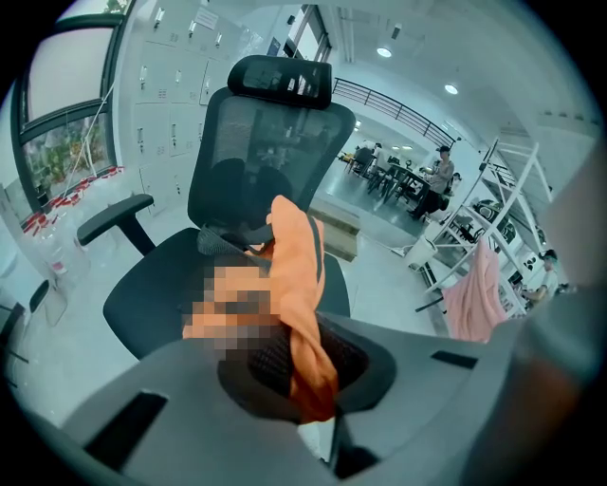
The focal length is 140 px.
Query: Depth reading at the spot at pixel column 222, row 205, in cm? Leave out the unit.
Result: 45
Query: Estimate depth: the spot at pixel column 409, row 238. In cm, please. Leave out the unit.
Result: 164
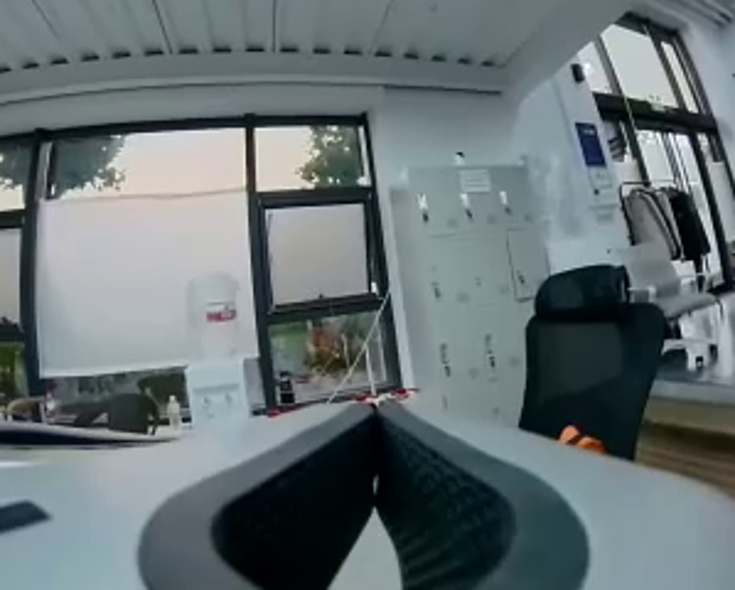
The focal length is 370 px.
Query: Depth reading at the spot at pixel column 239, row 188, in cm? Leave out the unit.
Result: 259
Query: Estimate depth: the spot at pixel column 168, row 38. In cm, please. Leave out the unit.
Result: 189
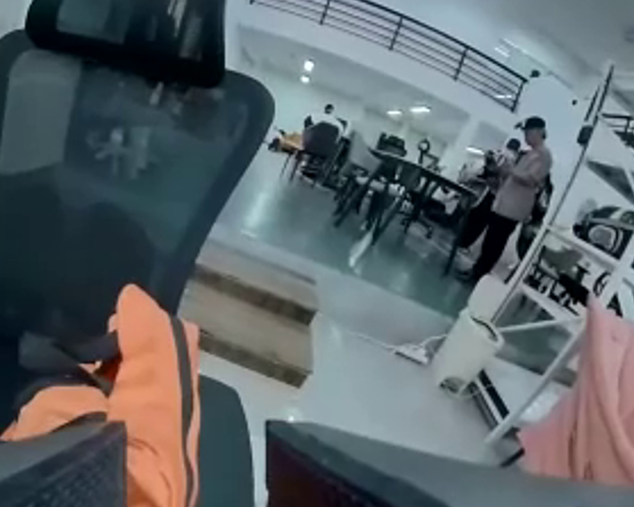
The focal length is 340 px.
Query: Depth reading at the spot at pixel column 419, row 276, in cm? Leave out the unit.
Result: 262
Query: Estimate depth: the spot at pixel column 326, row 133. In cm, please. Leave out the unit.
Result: 386
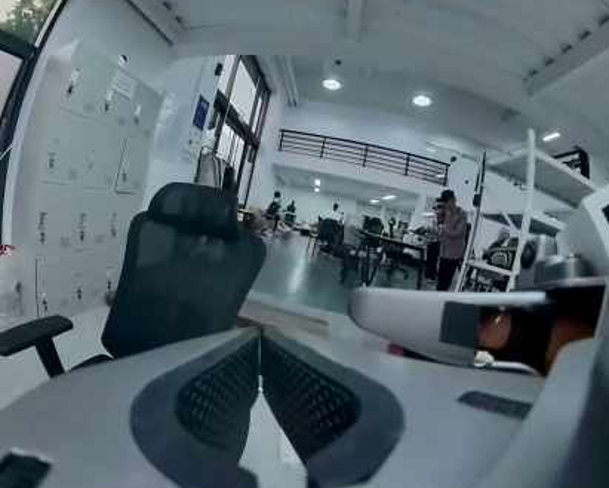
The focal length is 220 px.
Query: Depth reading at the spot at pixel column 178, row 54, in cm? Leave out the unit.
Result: 173
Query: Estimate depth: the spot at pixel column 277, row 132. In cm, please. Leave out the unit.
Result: 522
